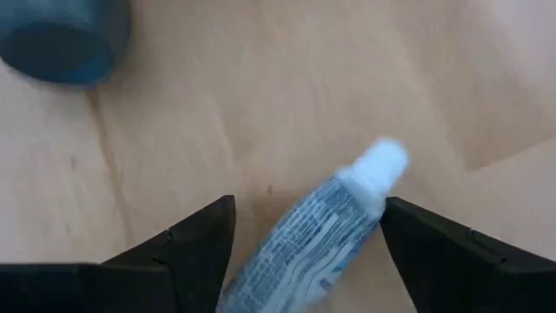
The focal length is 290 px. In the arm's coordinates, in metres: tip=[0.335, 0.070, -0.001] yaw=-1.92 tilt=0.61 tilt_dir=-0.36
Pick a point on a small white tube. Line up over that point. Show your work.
Small white tube: pixel (321, 230)
Spot straight below the gripper: (306, 207)
Error right in the picture ≈ 0.003 m
Error up in the picture ≈ -0.008 m
Picture right, in the arm's axes = (cos(yaw), sin(yaw)) = (cos(-1.92), sin(-1.92)) = (-0.342, -0.940)
Picture up, in the arm's axes = (-sin(yaw), cos(yaw)) = (0.940, -0.342)
Move = error right × picture right + error up × picture up = 0.003 × (-0.342, -0.940) + (-0.008) × (0.940, -0.342) = (-0.009, 0.000) m
Goal = tip + move = (0.335, 0.070) + (-0.009, 0.000) = (0.326, 0.070) m
Distance to move = √((-0.009)² + 0.000²) = 0.009 m
Lined up already (within 0.02 m)? 0.009 < 0.02, so yes
